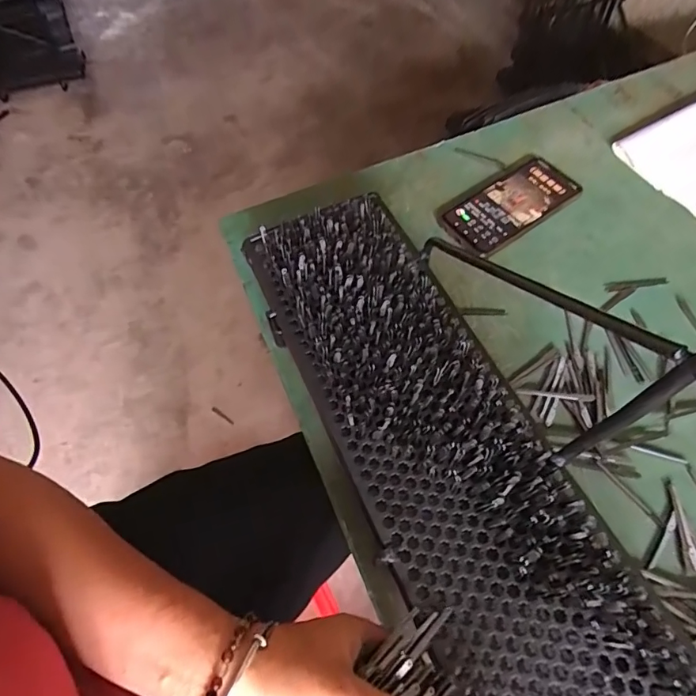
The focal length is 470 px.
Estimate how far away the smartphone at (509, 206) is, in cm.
52.9
